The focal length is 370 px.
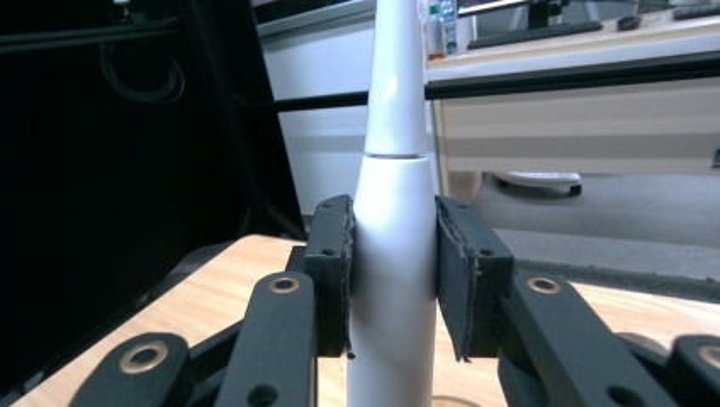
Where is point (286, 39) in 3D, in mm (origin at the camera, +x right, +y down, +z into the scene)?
(-288, -645, 1449)

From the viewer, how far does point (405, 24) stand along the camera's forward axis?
0.090 m

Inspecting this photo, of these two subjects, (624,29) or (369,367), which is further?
(624,29)

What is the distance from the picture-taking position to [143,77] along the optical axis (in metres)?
1.234

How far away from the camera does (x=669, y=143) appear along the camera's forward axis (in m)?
1.049

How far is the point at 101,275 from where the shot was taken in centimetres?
118.1

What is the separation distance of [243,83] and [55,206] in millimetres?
703

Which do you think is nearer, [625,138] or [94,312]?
[625,138]

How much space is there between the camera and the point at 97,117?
1.130 m

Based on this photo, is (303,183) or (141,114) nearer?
(141,114)

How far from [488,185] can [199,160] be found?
135.9cm

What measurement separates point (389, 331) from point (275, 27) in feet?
5.126

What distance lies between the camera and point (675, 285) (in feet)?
3.557

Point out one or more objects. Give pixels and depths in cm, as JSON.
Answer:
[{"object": "white toothbrush", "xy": [393, 255], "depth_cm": 9.2}]

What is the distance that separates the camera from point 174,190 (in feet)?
4.476

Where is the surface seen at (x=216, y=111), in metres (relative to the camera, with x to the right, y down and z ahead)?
(-0.529, -0.342, 1.365)

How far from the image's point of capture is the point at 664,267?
1.154 m
